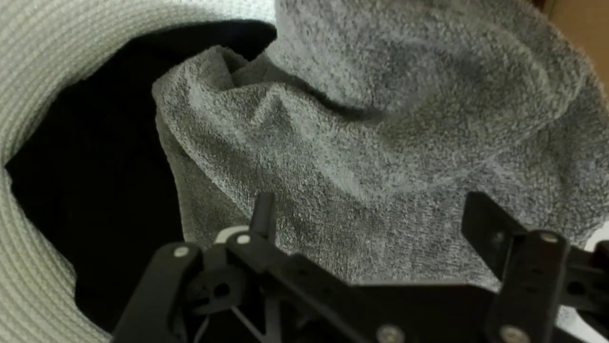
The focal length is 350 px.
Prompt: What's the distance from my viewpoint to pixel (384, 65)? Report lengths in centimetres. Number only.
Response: 17.7

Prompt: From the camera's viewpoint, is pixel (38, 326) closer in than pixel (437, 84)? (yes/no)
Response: No.

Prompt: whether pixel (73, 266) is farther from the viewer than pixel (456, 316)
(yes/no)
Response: Yes.

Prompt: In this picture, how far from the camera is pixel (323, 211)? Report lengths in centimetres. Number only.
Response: 28.0

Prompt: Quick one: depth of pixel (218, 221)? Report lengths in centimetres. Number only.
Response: 31.5

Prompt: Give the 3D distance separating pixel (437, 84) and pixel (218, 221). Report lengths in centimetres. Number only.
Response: 22.1

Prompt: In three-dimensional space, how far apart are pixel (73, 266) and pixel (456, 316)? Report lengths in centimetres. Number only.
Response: 38.2

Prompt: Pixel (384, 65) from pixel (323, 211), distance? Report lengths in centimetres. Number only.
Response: 13.6

